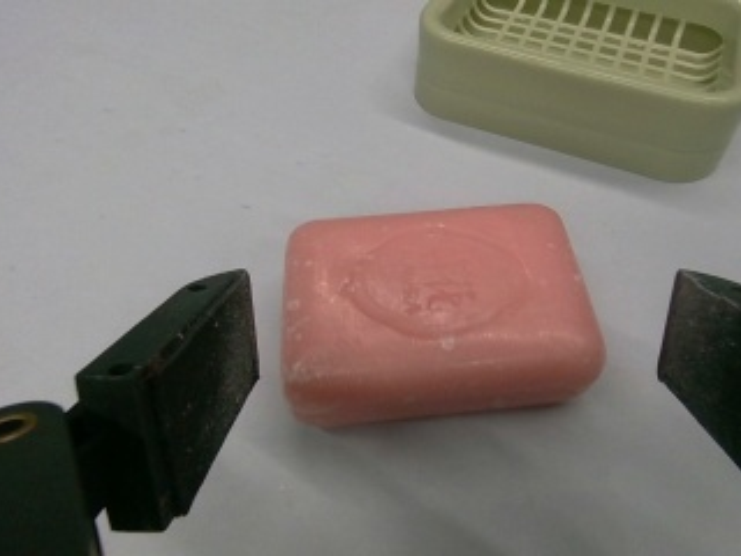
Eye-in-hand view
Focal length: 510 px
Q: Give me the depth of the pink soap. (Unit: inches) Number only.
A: 4.6
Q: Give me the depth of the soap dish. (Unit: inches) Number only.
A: 6.5
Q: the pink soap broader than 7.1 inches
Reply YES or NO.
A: NO
